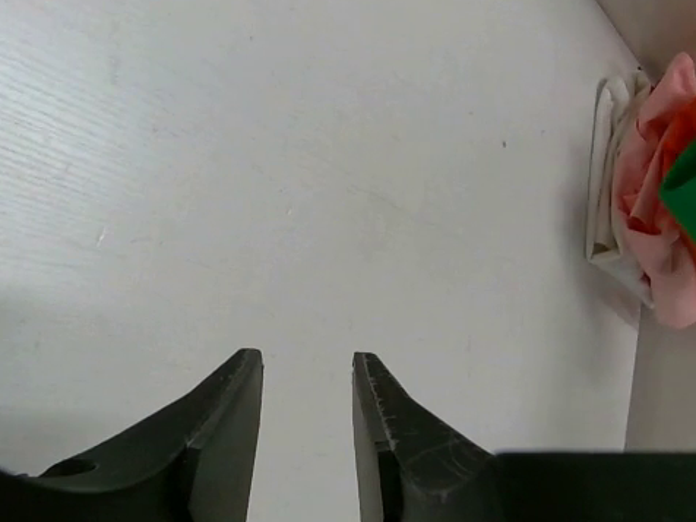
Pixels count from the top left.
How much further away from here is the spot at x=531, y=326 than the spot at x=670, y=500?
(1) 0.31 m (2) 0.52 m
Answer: (2)
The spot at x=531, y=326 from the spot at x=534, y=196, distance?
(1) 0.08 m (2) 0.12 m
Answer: (2)
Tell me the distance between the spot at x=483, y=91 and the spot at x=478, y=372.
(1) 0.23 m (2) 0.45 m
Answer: (1)
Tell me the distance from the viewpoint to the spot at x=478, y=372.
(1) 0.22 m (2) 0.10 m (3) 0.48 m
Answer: (3)
